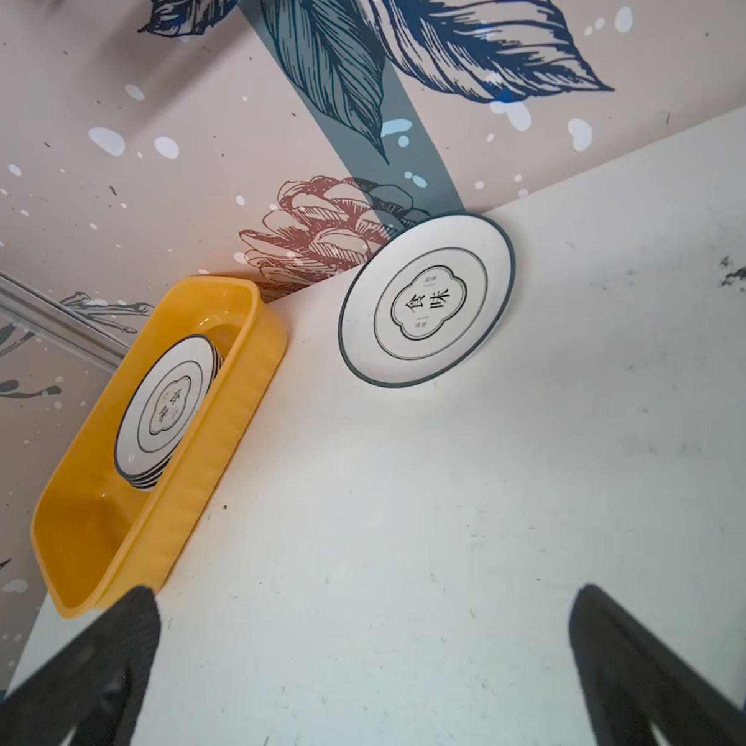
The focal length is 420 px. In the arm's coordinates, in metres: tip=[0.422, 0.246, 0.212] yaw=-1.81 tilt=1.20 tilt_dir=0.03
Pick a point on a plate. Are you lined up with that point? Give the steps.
Plate: at (426, 296)
Where the gripper would land if lowered vertically: (568, 662)
Error right in the picture ~ -0.048 m
Error up in the picture ~ 0.277 m
Picture right, in the arm's axes = (cos(yaw), sin(yaw)) = (cos(-1.81), sin(-1.81)) = (-0.237, -0.972)
Picture up, in the arm's axes = (-sin(yaw), cos(yaw)) = (0.972, -0.237)
Move = error right * picture right + error up * picture up = -0.048 * (-0.237, -0.972) + 0.277 * (0.972, -0.237) = (0.281, -0.019) m
Goal = tip + move = (0.422, 0.246) + (0.281, -0.019) = (0.703, 0.227) m
Distance to move = sqrt(0.281**2 + (-0.019)**2) = 0.282 m
Lined up (within 0.02 m)? 0.282 >= 0.02, so no
